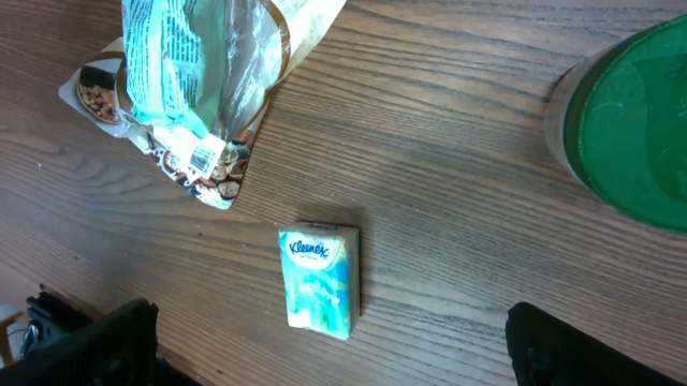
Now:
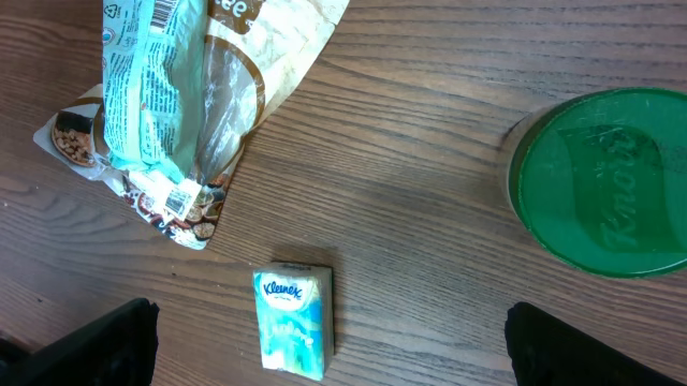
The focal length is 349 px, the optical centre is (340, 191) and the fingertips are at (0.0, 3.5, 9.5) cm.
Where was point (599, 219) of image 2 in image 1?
[676, 166]
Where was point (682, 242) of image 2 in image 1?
out of view
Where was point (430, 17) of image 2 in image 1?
out of view
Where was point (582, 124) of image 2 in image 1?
[665, 53]
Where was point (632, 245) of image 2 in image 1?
out of view
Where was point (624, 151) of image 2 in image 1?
out of view
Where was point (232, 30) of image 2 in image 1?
out of view
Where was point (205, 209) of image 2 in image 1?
[230, 167]
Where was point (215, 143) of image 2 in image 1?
[239, 97]
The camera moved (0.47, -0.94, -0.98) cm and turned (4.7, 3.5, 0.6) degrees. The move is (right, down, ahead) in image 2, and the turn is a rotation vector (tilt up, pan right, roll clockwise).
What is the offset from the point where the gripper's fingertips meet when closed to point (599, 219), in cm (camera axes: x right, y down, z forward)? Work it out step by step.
In image 1: (676, 166)
Lens distortion: small
Corrected for the turn = (676, 166) rotated by (-4.7, -3.5, -0.6) degrees = (636, 192)
Disparity in x = 636 - 599 = 37 px
Pixels from centre = 636 - 340 = 296 px
Depth = (focal length * move right - pixels from centre * move ahead) / disparity = (349 * 0.47 - 296 * (-0.98)) / 37 = (164.03 - (-290.08)) / 37 = 454.11 / 37 = 12.3 cm
Right of the camera = (x - centre x) * depth / focal length = (599 - 340) * 12.3 / 349 = 9.1 cm
Down from the camera = (y - centre y) * depth / focal length = (219 - 191) * 12.3 / 349 = 1.0 cm
From the fingertips = (right, down, depth) - fingertips = (9.1, 1.0, 12.3) - (0.0, 3.5, 9.5) = (9.1, -2.5, 2.8) cm
If I closed now, would that point be between the fingertips? no
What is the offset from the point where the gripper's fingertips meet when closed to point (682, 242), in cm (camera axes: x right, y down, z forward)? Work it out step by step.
In image 1: out of view, so can't triangulate
Depth ~ 11.3 cm
Right of the camera = (x - centre x) * depth / focal length = (682 - 340) * 11.3 / 349 = 11.1 cm
Down from the camera = (y - centre y) * depth / focal length = (242 - 191) * 11.3 / 349 = 1.7 cm
From the fingertips = (right, down, depth) - fingertips = (11.1, 1.7, 11.3) - (0.0, 3.5, 9.5) = (11.1, -1.8, 1.8) cm
If I closed now, would that point be between the fingertips? no
